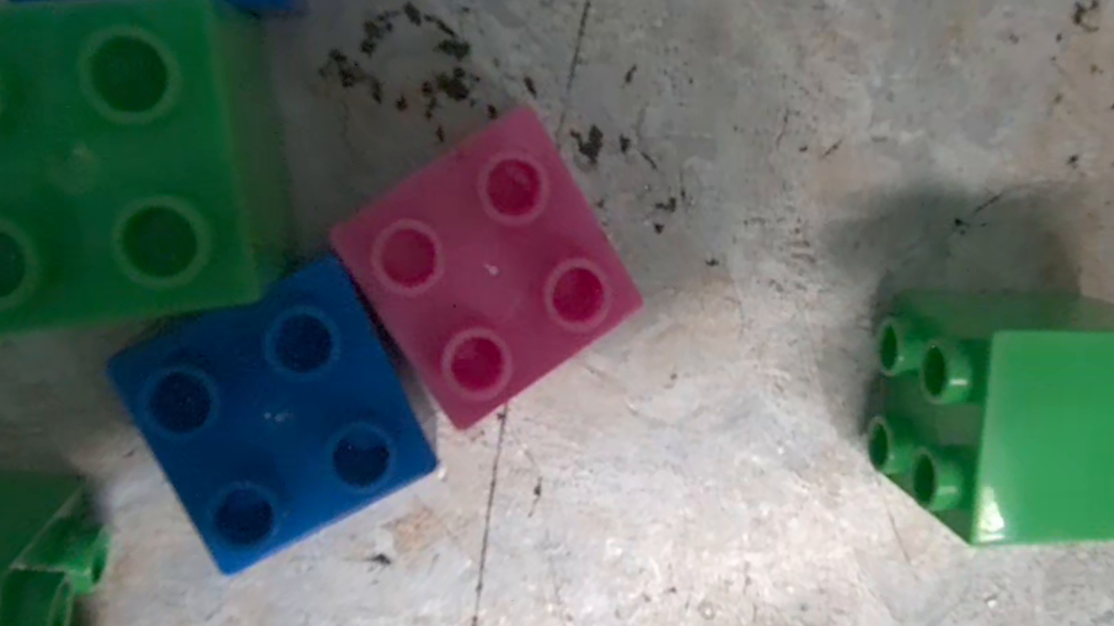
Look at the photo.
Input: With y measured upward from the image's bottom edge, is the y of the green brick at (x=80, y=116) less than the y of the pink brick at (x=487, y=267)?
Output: No.
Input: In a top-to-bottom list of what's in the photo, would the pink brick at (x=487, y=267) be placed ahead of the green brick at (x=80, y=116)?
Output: No.
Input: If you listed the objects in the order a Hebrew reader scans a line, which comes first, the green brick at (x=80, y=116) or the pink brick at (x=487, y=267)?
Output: The pink brick.
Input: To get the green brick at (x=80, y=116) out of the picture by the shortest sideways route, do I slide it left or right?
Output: Left.
